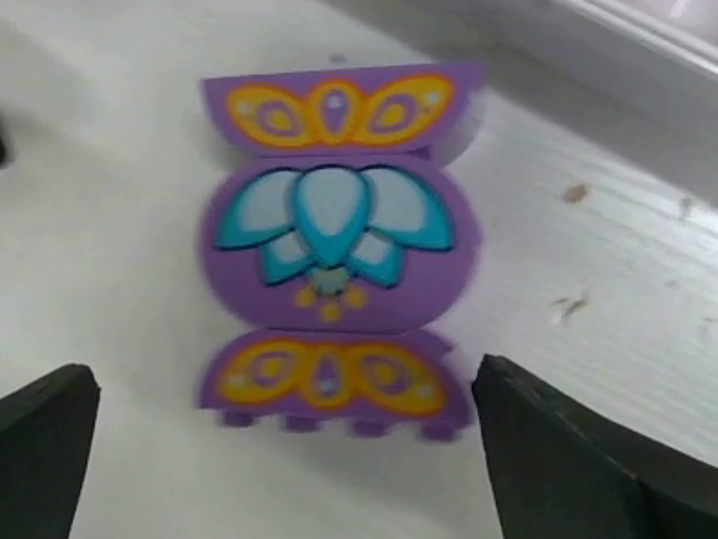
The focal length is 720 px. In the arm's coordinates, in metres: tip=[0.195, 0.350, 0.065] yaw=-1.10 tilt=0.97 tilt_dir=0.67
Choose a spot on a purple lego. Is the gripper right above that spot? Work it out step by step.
Purple lego: at (338, 246)
Going straight down, the gripper lands at: (300, 373)
Gap right in the picture ≈ 0.010 m
Gap up in the picture ≈ 0.028 m
Picture right, in the arm's axes = (cos(yaw), sin(yaw)) = (cos(-1.10), sin(-1.10)) = (0.454, -0.891)
Picture up, in the arm's axes = (-sin(yaw), cos(yaw)) = (0.891, 0.454)
Move = gap right × picture right + gap up × picture up = 0.010 × (0.454, -0.891) + 0.028 × (0.891, 0.454) = (0.029, 0.004) m
Goal = tip + move = (0.195, 0.350) + (0.029, 0.004) = (0.224, 0.354) m
Length of the move = √(0.029² + 0.004²) = 0.029 m
Lined up (within 0.02 m)? 0.029 ≥ 0.02, so no
